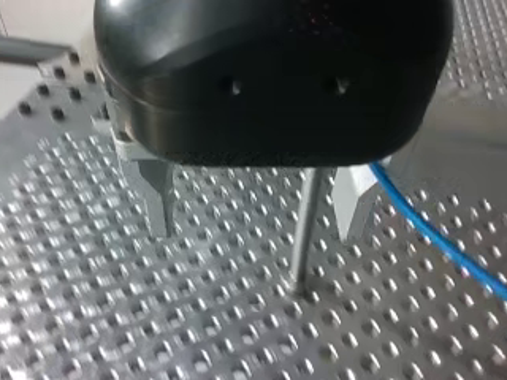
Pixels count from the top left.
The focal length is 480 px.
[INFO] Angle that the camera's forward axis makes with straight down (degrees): 47°
